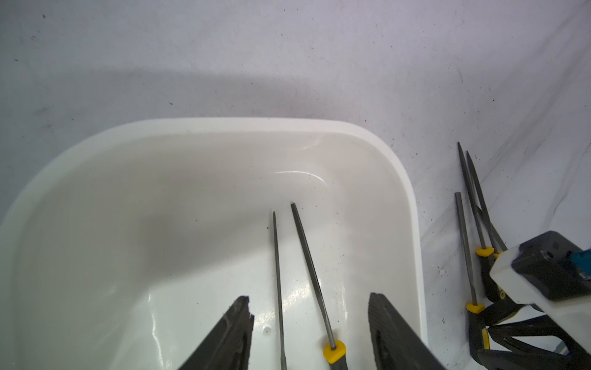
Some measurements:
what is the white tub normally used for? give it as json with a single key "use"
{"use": "holding or storing things"}
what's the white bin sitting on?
it's sitting on a pale, marble-looking surface.
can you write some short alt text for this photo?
a robot gripper's black fingers reach over a white bin holding thin metal tools, with more of them lying on the pale surface outside.
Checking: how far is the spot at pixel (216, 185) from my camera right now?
Approx. 13.9 centimeters.
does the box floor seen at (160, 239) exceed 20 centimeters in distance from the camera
No.
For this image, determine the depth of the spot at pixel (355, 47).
Approx. 18.3 centimeters.
